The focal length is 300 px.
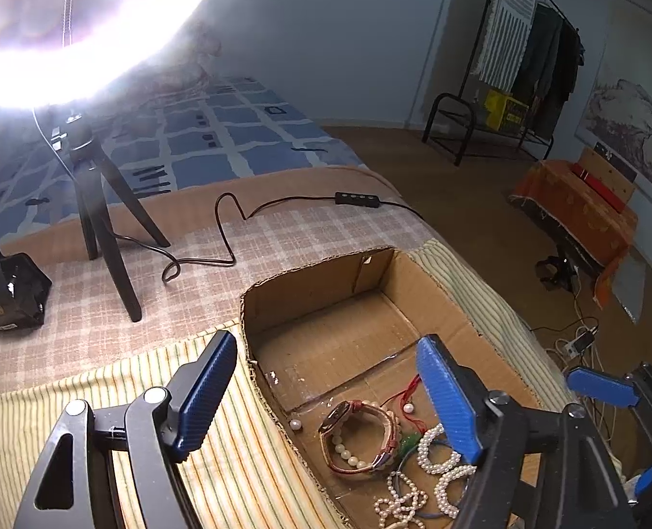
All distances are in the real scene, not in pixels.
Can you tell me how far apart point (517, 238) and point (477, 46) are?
1.163 meters

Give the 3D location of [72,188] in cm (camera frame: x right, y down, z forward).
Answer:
(-47.7, -14.0, 39.4)

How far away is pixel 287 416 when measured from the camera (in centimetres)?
21.3

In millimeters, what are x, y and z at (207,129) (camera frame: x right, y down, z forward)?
(-297, -339, 650)

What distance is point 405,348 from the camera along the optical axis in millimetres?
276

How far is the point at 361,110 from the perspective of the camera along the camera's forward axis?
5.683ft

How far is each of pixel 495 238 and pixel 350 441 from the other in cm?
117.8

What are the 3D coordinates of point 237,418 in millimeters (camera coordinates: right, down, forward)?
(-70, 124, 209)

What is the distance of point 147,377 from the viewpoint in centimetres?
21.1

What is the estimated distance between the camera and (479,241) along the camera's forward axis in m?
1.083

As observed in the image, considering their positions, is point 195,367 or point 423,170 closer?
point 195,367

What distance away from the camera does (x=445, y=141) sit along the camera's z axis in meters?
1.871

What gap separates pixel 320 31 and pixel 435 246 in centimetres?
149.8

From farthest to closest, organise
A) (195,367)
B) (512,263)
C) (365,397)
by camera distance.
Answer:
(512,263) > (365,397) > (195,367)

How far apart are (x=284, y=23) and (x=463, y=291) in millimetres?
1535

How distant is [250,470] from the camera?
180 mm

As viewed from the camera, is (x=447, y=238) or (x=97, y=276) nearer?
(x=97, y=276)

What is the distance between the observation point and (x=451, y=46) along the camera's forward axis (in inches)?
60.93

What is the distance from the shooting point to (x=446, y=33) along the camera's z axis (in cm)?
146.0

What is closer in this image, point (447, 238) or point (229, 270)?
point (229, 270)

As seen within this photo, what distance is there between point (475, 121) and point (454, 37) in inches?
31.04

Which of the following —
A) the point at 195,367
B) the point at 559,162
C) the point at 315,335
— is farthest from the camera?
the point at 559,162

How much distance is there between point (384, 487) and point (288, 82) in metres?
1.711
